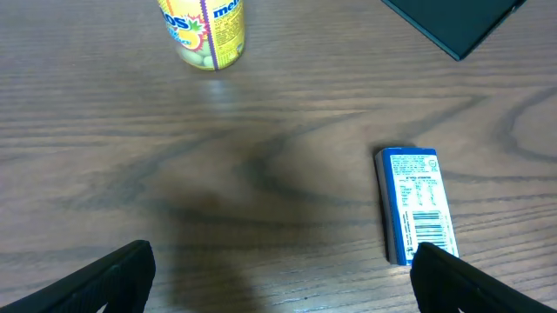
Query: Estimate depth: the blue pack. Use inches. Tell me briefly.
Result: It's 7.1 inches away.
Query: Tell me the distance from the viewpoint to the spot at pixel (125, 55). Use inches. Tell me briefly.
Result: 9.0 inches.
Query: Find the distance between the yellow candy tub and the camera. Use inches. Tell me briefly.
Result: Close to 7.3 inches.
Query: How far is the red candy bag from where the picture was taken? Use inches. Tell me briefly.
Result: No red candy bag in view, so I can't say.
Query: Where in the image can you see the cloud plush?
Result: I'd need a view that shows the cloud plush, and this one doesn't.
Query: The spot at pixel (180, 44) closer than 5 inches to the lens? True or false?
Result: false
